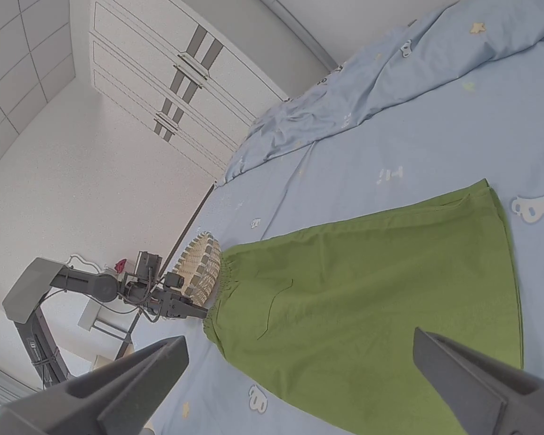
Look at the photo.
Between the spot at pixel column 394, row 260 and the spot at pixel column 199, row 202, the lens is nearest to the spot at pixel column 394, row 260.
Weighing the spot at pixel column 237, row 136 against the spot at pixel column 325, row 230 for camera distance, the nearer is the spot at pixel column 325, row 230.
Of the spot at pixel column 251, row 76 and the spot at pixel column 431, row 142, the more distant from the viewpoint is the spot at pixel column 251, row 76.
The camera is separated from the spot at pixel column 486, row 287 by 17.2 centimetres.
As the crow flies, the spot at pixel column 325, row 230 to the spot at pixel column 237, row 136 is 163.0 centimetres.
